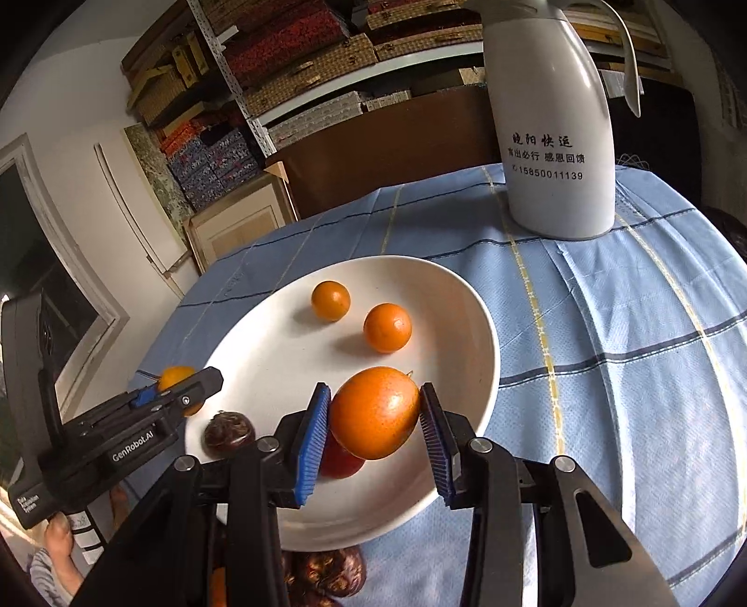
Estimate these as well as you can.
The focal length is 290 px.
Input: Which way should the wrist shift in the image, right or left, to go from hovering above the orange fruit seen at column 374, row 407 to hovering above the white jug?
Output: Right.
Input: For the white jug to be deleted by the crop, which half of the frame should be trimmed off, left or right?
Output: Right.
Input: Of the orange fruit seen at column 374, row 407 and the white jug, is the white jug the one that isn't nearer the camera?
Output: Yes.
